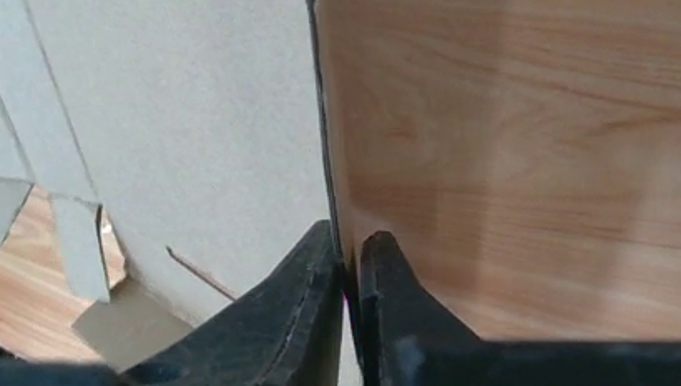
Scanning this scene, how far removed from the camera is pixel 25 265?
38.0 centimetres

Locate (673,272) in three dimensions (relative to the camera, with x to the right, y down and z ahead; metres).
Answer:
(0.087, 0.021, 0.182)

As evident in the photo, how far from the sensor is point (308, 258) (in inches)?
4.80

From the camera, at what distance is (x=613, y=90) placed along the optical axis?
0.179 metres

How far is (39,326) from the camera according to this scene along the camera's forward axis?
38.9cm

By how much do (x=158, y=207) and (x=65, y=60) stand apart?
0.069 m

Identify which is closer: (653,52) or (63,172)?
(653,52)

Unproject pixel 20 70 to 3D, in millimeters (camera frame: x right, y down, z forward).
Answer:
(-134, -52, 304)

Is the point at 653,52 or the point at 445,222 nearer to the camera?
the point at 653,52

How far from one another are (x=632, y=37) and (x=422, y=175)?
0.247 ft

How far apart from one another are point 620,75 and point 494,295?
0.253 feet

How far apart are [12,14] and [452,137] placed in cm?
19.2

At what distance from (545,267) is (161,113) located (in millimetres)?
149

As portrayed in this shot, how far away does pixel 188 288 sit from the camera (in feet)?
0.984

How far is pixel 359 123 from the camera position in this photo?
0.229 metres

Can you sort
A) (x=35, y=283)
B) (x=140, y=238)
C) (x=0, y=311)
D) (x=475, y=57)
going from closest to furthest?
(x=475, y=57) < (x=140, y=238) < (x=35, y=283) < (x=0, y=311)

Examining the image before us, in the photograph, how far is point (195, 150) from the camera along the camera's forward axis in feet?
0.866

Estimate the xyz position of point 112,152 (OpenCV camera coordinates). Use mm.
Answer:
(-92, -17, 294)

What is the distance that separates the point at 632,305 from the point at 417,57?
3.64 inches

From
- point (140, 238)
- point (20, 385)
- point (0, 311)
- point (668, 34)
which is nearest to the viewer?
point (20, 385)

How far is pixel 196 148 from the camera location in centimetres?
26.3

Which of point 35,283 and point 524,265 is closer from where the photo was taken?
point 524,265

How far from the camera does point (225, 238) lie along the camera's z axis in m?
0.274
